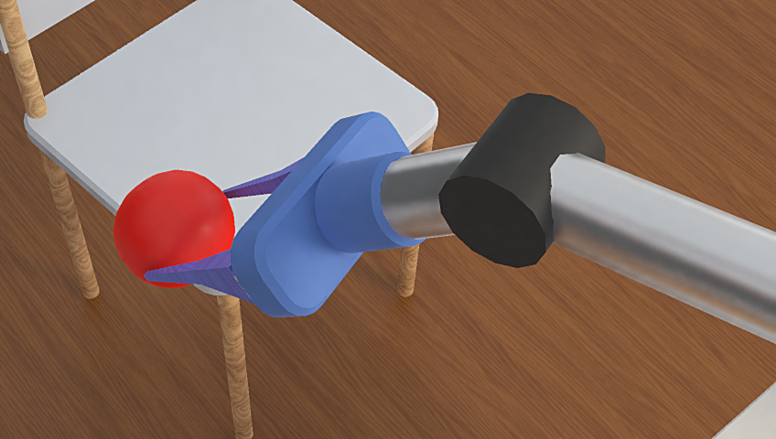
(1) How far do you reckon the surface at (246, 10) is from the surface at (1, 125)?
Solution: A string stretched from the surface at (246, 10) to the surface at (1, 125) would measure 0.7 metres.
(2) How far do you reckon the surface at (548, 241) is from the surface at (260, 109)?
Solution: A string stretched from the surface at (548, 241) to the surface at (260, 109) would measure 1.1 metres.
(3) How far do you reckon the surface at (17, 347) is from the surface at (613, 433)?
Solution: A string stretched from the surface at (17, 347) to the surface at (613, 433) would measure 1.0 metres.
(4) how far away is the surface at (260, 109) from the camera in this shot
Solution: By my estimate, the surface at (260, 109) is 1.6 metres from the camera.
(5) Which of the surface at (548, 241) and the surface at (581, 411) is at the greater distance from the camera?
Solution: In this photo, of the surface at (548, 241) and the surface at (581, 411), the more distant one is the surface at (581, 411).
